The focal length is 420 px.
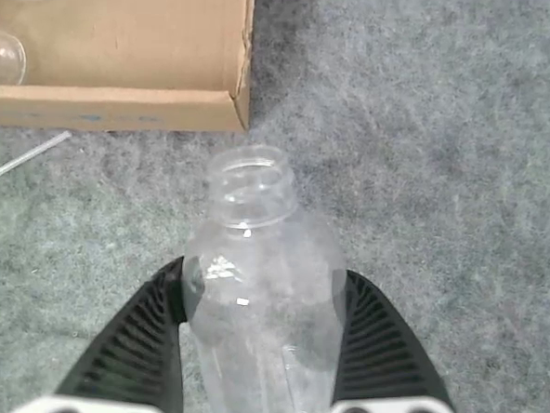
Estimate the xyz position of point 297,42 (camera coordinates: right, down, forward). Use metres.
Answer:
(0.011, -0.077, 0.197)

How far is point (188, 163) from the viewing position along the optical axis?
199 mm

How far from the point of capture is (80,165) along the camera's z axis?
201 millimetres

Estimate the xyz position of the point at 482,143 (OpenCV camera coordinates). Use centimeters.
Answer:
(9.5, -2.9, 19.1)

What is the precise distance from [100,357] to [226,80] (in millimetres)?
143

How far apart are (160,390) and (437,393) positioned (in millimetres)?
55

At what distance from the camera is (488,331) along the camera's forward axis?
0.619 ft

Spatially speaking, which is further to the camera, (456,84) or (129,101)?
(456,84)

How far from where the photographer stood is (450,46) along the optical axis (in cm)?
19.3

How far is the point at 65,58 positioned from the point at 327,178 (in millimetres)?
137

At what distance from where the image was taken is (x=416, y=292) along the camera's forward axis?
0.191 metres

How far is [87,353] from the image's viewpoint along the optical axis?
3.49 inches

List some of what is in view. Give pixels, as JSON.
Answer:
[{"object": "open-necked bottle", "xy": [253, 226]}]

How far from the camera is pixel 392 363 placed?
0.296ft

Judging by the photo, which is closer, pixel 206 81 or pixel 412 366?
pixel 412 366

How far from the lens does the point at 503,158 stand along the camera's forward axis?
190mm

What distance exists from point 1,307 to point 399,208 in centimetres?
19.4

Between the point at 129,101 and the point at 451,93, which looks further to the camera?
the point at 451,93
